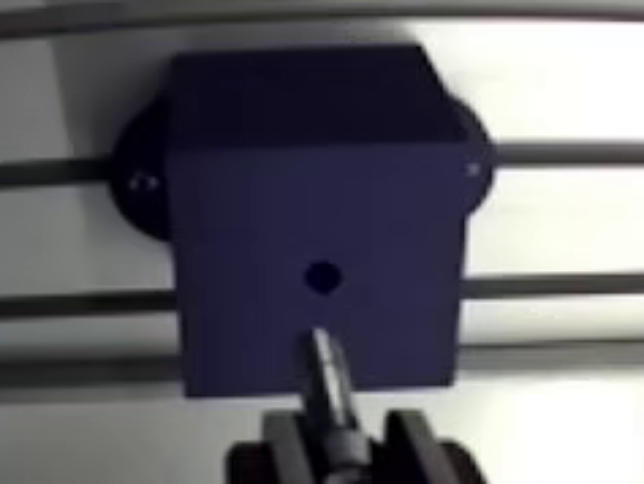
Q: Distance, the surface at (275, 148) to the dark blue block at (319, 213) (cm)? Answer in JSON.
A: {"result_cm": 2.0}
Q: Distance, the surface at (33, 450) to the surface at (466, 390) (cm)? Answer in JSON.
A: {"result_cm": 15.7}
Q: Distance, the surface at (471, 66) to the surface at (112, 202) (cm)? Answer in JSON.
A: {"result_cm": 12.0}
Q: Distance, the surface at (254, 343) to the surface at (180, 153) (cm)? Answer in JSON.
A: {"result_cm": 5.7}
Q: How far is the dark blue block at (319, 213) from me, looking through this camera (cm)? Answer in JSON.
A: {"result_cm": 25.5}
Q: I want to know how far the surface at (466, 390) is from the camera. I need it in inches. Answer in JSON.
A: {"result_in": 14.5}
